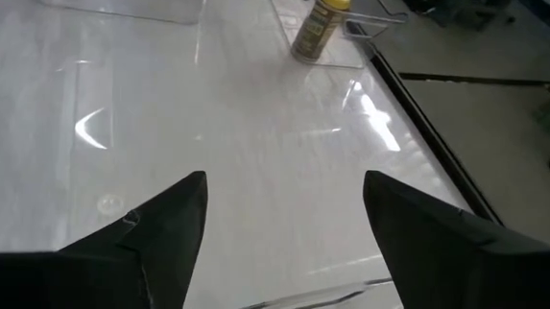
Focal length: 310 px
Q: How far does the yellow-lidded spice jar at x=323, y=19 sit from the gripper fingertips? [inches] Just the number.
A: 15.6
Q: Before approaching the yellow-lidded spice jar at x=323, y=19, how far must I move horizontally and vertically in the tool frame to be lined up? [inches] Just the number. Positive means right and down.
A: 3.0, -2.1
